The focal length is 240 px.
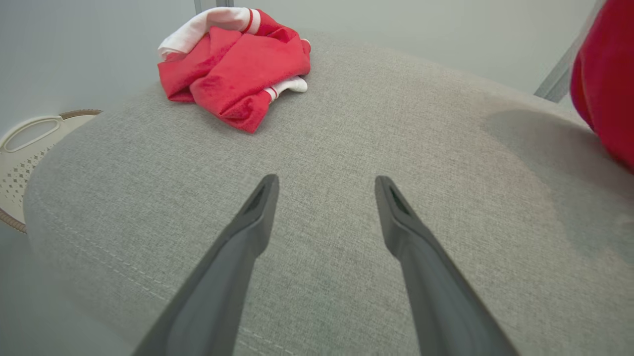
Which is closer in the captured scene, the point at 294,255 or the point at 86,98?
the point at 294,255

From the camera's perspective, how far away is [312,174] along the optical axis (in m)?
0.194

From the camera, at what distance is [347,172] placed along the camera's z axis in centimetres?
19.9

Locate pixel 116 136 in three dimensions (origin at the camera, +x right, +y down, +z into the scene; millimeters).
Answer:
(-173, -30, 206)

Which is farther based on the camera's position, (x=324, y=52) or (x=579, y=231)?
(x=324, y=52)

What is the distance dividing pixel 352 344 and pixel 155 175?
7.05 inches

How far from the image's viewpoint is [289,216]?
173 mm

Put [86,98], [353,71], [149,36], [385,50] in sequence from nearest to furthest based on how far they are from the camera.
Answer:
[353,71] → [385,50] → [86,98] → [149,36]

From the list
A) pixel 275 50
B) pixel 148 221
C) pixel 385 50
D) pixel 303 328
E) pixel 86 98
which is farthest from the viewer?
pixel 86 98

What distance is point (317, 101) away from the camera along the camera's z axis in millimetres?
257

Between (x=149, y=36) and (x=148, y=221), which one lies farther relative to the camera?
(x=149, y=36)

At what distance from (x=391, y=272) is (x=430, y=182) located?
0.086 meters

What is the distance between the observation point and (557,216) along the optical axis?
191 mm

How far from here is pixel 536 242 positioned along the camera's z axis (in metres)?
0.174

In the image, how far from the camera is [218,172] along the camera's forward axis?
18.9 cm

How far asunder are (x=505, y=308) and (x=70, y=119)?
29.69 inches

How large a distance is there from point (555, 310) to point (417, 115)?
194 millimetres

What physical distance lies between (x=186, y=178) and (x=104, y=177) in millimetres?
65

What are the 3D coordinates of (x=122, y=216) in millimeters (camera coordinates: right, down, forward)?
(-135, 33, 166)

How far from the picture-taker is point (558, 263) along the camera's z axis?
0.165 m

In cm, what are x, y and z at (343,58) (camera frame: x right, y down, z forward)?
(4.1, -16.2, 34.8)

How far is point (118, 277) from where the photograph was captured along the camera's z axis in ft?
0.505

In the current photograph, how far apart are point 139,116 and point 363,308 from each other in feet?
0.817
